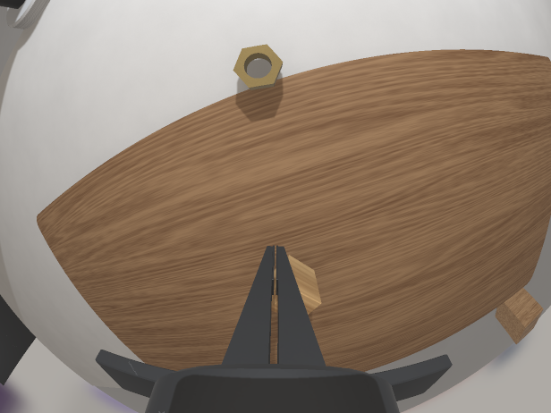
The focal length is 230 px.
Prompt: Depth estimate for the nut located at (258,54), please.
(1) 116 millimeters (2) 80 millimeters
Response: (1) 116 millimeters

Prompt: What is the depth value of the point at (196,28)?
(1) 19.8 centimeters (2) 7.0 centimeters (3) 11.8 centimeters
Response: (3) 11.8 centimeters

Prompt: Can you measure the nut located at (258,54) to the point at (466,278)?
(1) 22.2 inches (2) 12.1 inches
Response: (2) 12.1 inches

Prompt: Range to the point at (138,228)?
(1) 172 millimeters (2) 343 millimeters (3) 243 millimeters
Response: (1) 172 millimeters

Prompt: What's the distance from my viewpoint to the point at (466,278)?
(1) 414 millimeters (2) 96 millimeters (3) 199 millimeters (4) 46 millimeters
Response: (3) 199 millimeters

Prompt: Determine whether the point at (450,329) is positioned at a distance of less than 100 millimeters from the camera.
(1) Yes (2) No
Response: (2) No

